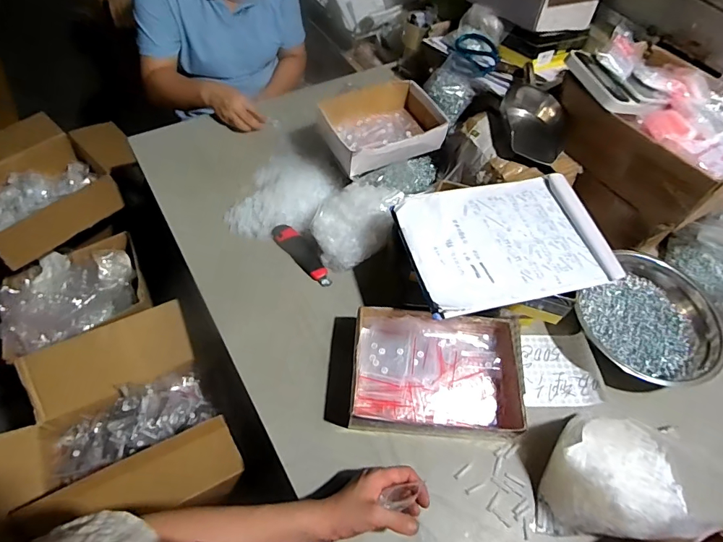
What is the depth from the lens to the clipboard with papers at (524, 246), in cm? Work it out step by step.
Edges: (412, 261), (594, 222)
Real size across the view ≈ 29.2 cm
Apparent size = √((594 - 412)² + (261 - 222)²) = 186 px
Focal length ≈ 420 px
Distance from the camera = focal length · real size / apparent size = 420 · 29.2 / 186 = 65.9 cm
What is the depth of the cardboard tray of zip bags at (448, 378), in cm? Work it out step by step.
Edges: (353, 370), (521, 370)
Real size across the view ≈ 26.1 cm
Apparent size = 521 - 353 = 168 px
Distance from the camera = focal length · real size / apparent size = 420 · 26.1 / 168 = 65.2 cm
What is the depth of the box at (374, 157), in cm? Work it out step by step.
Edges: (326, 143), (437, 105)
Real size across the view ≈ 24.0 cm
Apparent size = √((437 - 326)² + (143 - 105)²) = 117 px
Distance from the camera = focal length · real size / apparent size = 420 · 24.0 / 117 = 86.2 cm
